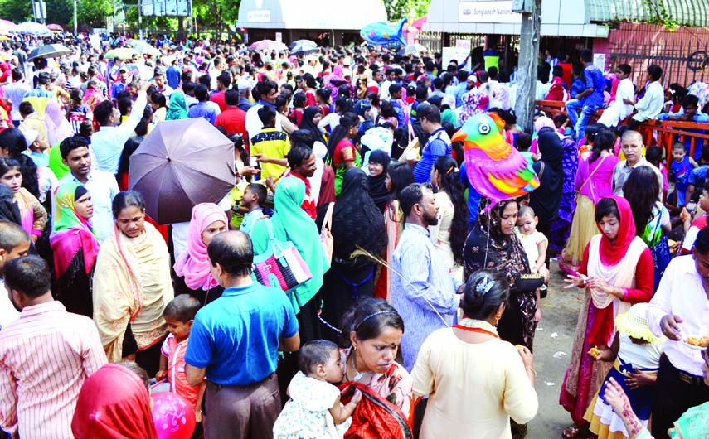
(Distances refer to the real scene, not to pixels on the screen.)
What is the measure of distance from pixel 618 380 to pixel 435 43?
23.0m

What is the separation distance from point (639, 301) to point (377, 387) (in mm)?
1931

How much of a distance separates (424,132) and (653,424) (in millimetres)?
4312

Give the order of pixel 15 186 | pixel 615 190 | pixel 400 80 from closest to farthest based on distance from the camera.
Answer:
pixel 15 186, pixel 615 190, pixel 400 80

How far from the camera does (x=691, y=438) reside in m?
2.27

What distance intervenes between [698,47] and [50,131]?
1163 centimetres

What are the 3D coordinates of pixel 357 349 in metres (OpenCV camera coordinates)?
(0.01, 0.55, 2.69)

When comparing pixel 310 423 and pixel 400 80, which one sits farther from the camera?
pixel 400 80

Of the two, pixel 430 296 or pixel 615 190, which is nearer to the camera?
pixel 430 296

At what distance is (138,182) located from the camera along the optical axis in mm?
4465

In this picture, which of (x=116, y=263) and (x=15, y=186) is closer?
(x=116, y=263)

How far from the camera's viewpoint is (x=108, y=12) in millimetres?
65250

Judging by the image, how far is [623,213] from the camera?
3777 millimetres

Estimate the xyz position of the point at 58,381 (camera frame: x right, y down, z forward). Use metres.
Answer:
(-1.37, 0.75, 2.94)

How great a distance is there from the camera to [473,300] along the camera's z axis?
269 centimetres

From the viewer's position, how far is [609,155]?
6.33 metres

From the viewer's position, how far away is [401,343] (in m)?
3.83

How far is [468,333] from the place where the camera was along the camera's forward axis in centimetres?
266

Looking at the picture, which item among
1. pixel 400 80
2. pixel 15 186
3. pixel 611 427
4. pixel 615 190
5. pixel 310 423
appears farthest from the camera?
pixel 400 80

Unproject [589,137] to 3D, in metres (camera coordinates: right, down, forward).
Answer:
(2.63, -0.92, 7.10)

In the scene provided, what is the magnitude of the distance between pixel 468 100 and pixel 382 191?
436 cm

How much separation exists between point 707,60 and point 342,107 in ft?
23.9

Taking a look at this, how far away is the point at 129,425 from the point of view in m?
2.48
